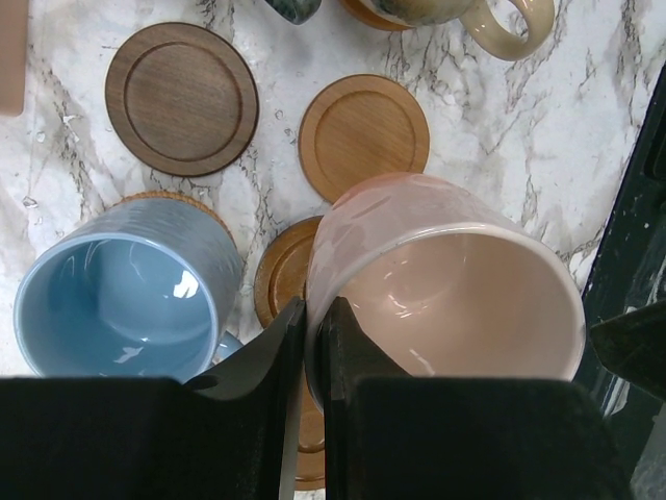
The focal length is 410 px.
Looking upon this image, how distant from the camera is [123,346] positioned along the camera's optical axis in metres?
0.248

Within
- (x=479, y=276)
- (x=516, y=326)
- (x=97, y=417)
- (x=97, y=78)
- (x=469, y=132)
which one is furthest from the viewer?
(x=469, y=132)

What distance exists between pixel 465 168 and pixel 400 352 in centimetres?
17.2

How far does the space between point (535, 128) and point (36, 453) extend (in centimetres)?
33.5

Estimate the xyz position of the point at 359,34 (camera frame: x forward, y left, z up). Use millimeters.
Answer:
(262, -15, 142)

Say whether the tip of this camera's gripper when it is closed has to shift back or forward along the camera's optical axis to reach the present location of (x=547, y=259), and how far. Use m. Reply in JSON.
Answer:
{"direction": "back", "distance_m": 0.024}

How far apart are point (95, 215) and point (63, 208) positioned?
1.9cm

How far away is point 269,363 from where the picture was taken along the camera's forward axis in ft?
0.280

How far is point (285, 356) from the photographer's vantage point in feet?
0.293

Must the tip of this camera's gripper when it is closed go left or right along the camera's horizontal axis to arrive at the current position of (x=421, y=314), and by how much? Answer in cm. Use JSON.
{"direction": "right", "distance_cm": 4.8}

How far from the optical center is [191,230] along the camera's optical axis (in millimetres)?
217

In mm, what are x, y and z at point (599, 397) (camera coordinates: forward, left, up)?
(371, -242, -130)

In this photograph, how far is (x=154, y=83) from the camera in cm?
24.3

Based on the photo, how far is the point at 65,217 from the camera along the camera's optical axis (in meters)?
0.258

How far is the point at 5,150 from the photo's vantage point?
0.243m

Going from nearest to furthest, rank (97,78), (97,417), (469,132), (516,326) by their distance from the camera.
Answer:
(97,417), (516,326), (97,78), (469,132)

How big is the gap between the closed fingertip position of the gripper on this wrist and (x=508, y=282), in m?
0.079

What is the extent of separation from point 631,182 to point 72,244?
0.385m

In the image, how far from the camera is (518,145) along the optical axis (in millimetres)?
299

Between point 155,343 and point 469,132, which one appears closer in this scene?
point 155,343

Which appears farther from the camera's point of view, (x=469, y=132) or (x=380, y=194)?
(x=469, y=132)

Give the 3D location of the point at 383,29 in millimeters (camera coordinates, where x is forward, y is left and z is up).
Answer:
(263, -30, 146)

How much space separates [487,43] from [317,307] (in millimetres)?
202

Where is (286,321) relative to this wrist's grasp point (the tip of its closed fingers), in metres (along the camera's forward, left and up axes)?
(-0.035, 0.007, 0.000)

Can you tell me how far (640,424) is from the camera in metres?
0.388

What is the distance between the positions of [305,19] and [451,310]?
0.160 meters

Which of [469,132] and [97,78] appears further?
[469,132]
